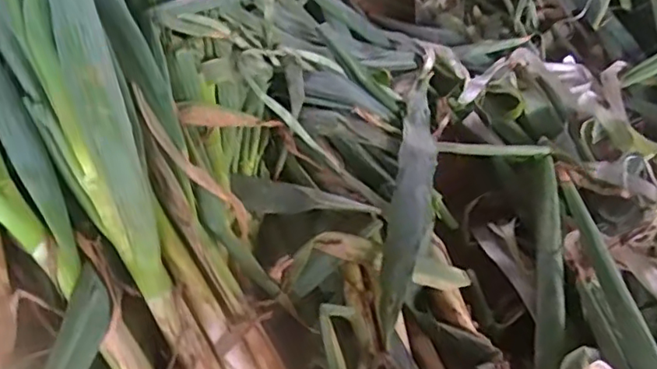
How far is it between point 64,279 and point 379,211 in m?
0.335

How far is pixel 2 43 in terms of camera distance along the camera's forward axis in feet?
1.823

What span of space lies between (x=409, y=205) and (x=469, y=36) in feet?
1.562

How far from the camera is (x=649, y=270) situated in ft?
2.403

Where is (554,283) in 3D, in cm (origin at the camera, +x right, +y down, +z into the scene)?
(27.0, 11.9, 69.2)

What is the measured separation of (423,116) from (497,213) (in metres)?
0.173

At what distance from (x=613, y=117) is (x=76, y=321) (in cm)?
81.1

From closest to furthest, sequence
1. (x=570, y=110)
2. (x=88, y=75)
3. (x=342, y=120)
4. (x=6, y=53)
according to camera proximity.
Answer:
(x=88, y=75), (x=6, y=53), (x=342, y=120), (x=570, y=110)

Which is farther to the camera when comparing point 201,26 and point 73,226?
point 201,26

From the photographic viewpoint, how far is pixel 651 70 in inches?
38.72

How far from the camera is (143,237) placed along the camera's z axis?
51.1cm

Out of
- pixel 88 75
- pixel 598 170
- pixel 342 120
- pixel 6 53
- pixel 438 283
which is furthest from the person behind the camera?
pixel 598 170

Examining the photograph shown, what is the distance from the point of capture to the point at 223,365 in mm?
525

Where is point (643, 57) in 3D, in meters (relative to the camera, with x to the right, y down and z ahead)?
(0.546, -0.221, 1.004)

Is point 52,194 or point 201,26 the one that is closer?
point 52,194

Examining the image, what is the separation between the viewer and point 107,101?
19.91 inches

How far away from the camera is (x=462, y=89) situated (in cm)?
91.3

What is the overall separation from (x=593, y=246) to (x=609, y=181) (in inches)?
7.76

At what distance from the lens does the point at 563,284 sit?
2.299 ft

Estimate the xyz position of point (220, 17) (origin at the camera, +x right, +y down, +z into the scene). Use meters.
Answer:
(-0.134, -0.208, 0.722)

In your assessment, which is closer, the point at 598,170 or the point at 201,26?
the point at 201,26

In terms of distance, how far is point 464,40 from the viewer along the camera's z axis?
984mm

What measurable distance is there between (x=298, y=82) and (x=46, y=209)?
14.10 inches
